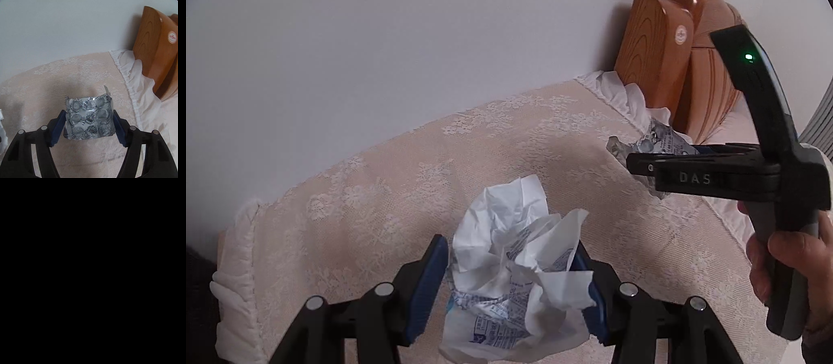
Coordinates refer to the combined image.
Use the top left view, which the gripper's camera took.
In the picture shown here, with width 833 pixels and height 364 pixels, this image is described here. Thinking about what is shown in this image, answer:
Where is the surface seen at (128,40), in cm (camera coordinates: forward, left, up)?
(22.5, -13.0, 16.2)

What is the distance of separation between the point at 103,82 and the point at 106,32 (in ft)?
0.477

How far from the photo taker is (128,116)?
0.520ft

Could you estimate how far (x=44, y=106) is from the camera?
0.178 meters

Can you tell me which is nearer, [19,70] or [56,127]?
[56,127]

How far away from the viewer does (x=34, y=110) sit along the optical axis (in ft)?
0.569

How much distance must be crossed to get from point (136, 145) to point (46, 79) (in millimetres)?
243

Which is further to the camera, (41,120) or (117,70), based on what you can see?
(117,70)

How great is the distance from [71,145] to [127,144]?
0.120 m

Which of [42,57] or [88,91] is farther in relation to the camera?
[42,57]

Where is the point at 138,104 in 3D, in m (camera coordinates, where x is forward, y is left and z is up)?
(0.164, -0.112, -0.035)

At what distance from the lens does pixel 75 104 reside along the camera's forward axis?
0.421 ft

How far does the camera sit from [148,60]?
17.2cm

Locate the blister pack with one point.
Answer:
(89, 117)

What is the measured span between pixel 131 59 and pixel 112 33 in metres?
0.096

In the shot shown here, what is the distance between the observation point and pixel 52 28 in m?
0.157

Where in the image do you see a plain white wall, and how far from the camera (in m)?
[61,27], 0.163 m

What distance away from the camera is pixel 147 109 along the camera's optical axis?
0.153 m

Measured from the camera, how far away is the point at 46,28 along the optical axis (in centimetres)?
15.1
